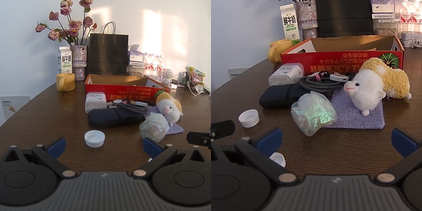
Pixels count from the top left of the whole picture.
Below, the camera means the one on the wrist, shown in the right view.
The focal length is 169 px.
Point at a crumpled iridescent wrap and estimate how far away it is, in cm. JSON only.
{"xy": [313, 112], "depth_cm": 22.2}
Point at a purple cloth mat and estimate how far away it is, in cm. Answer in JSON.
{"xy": [359, 116], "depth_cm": 27.2}
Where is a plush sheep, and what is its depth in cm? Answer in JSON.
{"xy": [373, 89], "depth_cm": 25.7}
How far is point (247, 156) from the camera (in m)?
0.066
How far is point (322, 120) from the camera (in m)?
0.227
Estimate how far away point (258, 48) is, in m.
1.064
